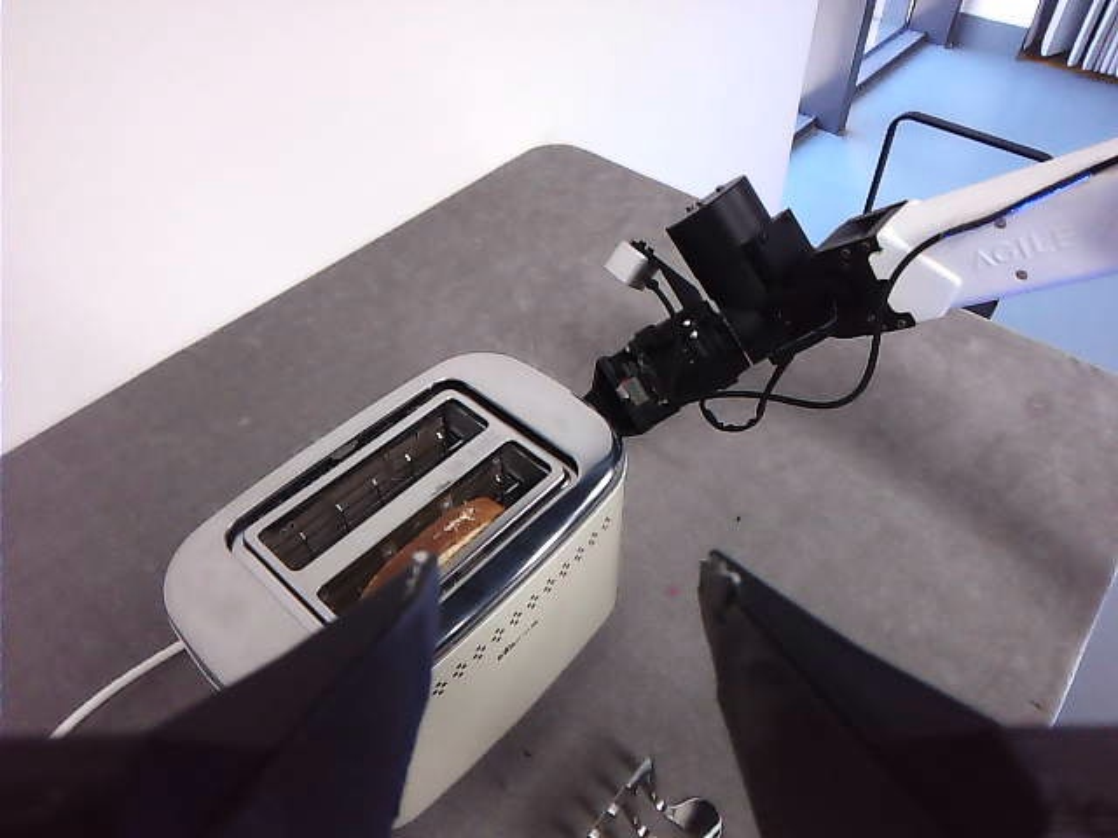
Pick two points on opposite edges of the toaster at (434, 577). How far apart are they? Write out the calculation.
True size ≈ 21.8 cm
Opposite edges: (306, 449), (546, 689)
Apparent size = sqrt((546 - 306)^2 + (689 - 449)^2) = 339 px
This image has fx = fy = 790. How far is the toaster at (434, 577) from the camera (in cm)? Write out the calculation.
Distance = focal length * true size / apparent size = 790 * 21.8 / 339 = 50.8 cm
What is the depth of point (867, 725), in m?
0.079
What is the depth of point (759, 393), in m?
0.729
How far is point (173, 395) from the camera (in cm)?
76.4
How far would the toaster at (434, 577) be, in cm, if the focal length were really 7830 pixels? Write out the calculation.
Distance = focal length * true size / apparent size = 7830 * 21.8 / 339 = 503.5 cm
